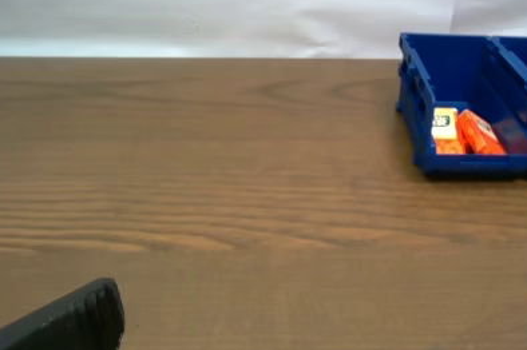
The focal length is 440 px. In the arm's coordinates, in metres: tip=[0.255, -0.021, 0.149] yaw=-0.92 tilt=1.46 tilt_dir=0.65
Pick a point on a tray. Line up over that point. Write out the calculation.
Tray: at (419, 108)
Going straight down, the gripper lands: below the image
Offset right in the image: about 0.072 m
Offset up in the image: about 0.293 m
Image right, in the arm's axes = (cos(yaw), sin(yaw)) = (cos(-0.92), sin(-0.92)) = (0.606, -0.796)
Image up, in the arm's axes = (-sin(yaw), cos(yaw)) = (0.796, 0.606)
Move = offset right * image right + offset up * image up = 0.072 * (0.606, -0.796) + 0.293 * (0.796, 0.606) = (0.277, 0.120) m
New position = tip + move = (0.255, -0.021) + (0.277, 0.120) = (0.532, 0.099) m
Distance to move = sqrt(0.277^2 + 0.120^2) = 0.302 m
Lined up to begin with (within 0.02 m)? 0.302 >= 0.02, so no
